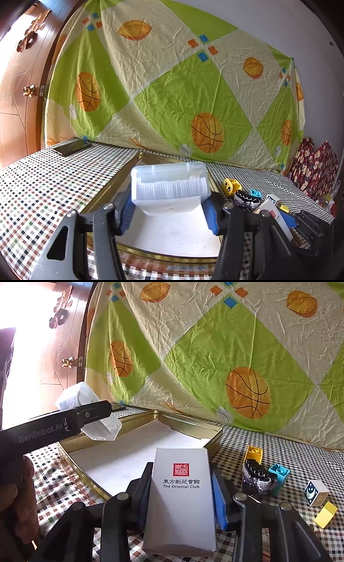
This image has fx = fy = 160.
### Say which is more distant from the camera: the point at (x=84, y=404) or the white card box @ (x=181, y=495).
The point at (x=84, y=404)

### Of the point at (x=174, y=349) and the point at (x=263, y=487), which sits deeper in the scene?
The point at (x=174, y=349)

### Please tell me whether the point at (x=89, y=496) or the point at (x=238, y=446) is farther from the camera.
The point at (x=238, y=446)

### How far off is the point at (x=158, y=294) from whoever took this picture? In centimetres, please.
46.8 cm

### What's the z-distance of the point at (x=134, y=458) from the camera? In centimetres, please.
27.1 cm

